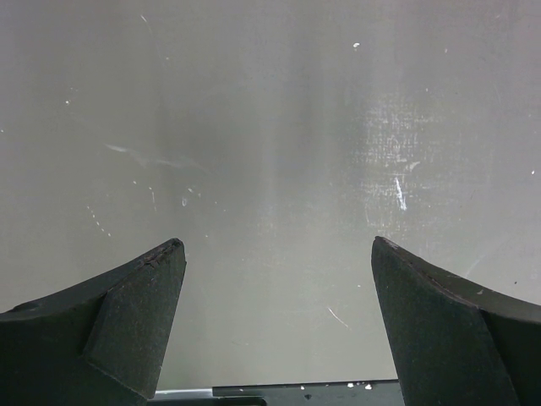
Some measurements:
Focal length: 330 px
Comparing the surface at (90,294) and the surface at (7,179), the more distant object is the surface at (7,179).
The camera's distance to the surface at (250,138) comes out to 24.2 centimeters.
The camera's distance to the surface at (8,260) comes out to 26.3 centimeters.
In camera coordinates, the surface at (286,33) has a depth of 22.3 centimeters.
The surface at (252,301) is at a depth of 27.9 centimeters.
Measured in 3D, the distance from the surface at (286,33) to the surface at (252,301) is 20.8 centimeters.
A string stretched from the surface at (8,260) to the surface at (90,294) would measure 24.6 centimeters.
